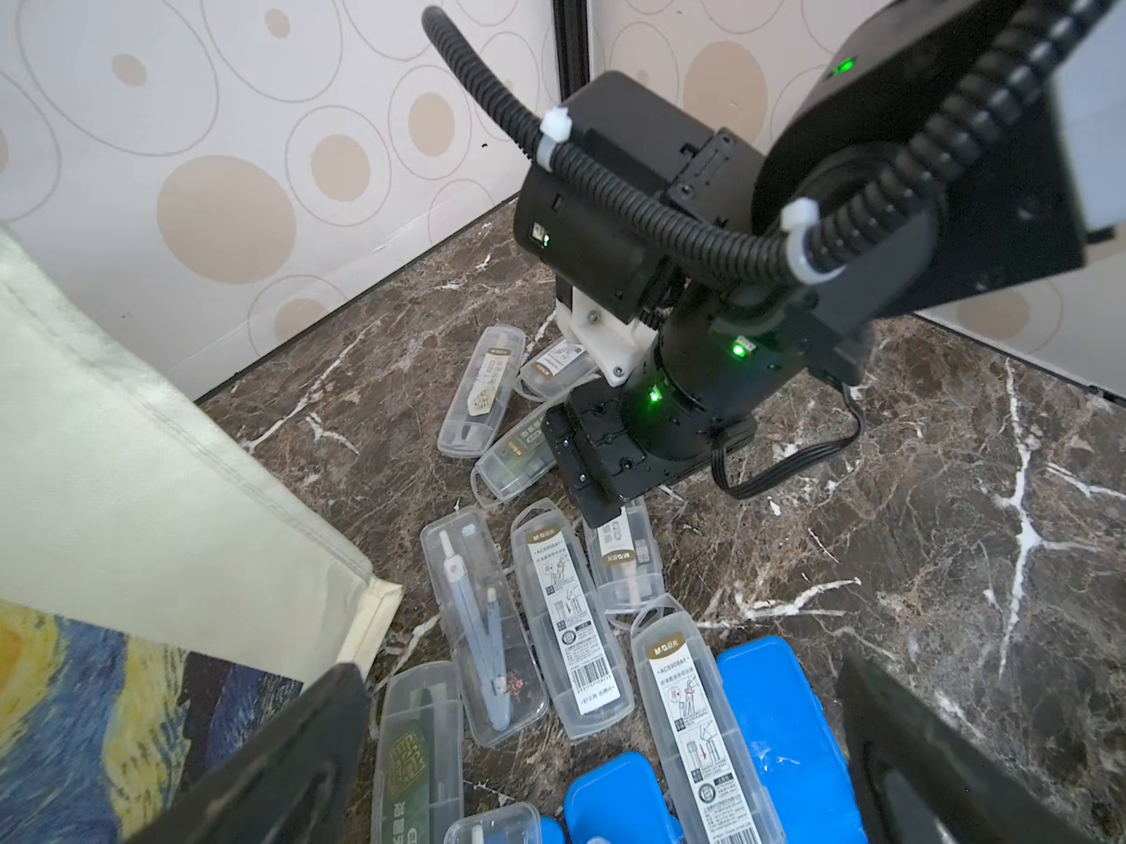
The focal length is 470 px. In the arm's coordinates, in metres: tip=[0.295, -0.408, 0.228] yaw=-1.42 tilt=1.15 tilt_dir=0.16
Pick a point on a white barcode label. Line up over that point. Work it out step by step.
White barcode label: pixel (561, 590)
Where the gripper would land: (611, 775)
Gap right in the picture ≈ -0.031 m
Gap up in the picture ≈ 0.091 m
Picture right, in the arm's axes = (cos(yaw), sin(yaw)) = (cos(-1.42), sin(-1.42)) = (0.150, -0.989)
Picture up, in the arm's axes = (-sin(yaw), cos(yaw)) = (0.989, 0.150)
Move = gap right · picture right + gap up · picture up = -0.031 · (0.150, -0.989) + 0.091 · (0.989, 0.150) = (0.085, 0.044) m
Target = tip + move = (0.295, -0.408) + (0.085, 0.044) = (0.380, -0.364) m
Distance to move = √(0.085² + 0.044²) = 0.096 m
Lined up already (within 0.02 m)? 0.096 ≥ 0.02, so no
